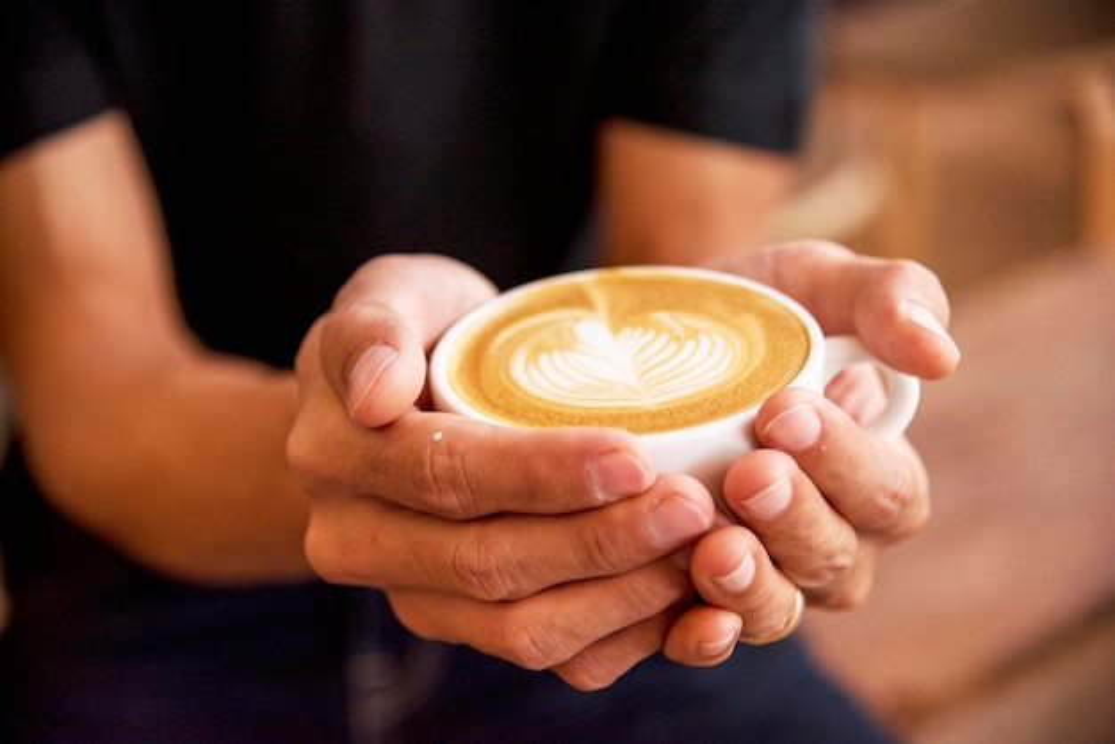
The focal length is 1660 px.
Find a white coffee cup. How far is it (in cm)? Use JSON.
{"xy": [647, 360], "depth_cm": 42.7}
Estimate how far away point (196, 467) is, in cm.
58.8
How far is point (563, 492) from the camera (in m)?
0.38
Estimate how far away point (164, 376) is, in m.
0.61
